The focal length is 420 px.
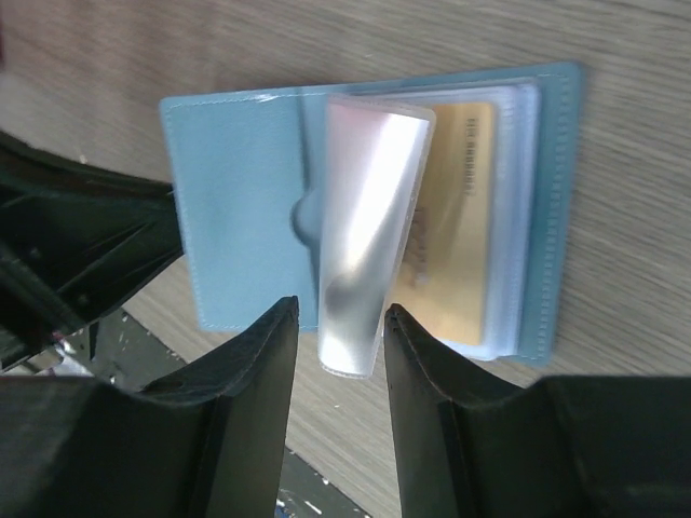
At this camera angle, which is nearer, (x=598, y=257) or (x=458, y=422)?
(x=458, y=422)

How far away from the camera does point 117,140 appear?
0.261 metres

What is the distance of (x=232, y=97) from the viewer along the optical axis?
16.0 centimetres

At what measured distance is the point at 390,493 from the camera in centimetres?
22.7

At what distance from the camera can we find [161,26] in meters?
0.211

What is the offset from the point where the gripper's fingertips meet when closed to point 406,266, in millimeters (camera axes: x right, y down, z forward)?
(25, -15, 9)

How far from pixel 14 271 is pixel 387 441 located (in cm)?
17.9

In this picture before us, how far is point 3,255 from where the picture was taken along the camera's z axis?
0.146 metres

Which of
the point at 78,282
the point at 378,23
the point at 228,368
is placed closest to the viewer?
the point at 228,368

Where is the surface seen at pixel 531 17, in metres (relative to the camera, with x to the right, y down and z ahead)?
(0.057, -0.074, 0.128)

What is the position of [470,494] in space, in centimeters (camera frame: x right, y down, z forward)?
(1.7, 3.2, 5.7)

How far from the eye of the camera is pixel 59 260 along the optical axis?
0.168m

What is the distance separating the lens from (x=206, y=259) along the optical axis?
0.597ft

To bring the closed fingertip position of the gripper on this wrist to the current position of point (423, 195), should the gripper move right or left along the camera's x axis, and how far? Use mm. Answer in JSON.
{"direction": "right", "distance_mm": 29}

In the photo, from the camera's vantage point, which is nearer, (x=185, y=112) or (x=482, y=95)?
(x=482, y=95)

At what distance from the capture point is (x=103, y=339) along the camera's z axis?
0.352 m

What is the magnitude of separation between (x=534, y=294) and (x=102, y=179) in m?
0.180

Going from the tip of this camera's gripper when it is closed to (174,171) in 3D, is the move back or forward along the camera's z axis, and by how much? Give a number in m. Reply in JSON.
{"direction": "forward", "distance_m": 0.024}

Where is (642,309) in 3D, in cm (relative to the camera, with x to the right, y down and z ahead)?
(9.6, 1.6, 13.6)

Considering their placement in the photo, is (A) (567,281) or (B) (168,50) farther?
(B) (168,50)

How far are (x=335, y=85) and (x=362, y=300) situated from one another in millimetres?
85

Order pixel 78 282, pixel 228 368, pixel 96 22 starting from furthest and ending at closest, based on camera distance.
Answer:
pixel 96 22, pixel 78 282, pixel 228 368

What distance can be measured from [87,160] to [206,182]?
0.551 ft

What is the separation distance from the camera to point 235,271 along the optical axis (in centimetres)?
18.1

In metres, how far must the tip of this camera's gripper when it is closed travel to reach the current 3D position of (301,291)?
0.035

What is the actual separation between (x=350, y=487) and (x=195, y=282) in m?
0.151

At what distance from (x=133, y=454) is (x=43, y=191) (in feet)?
0.472
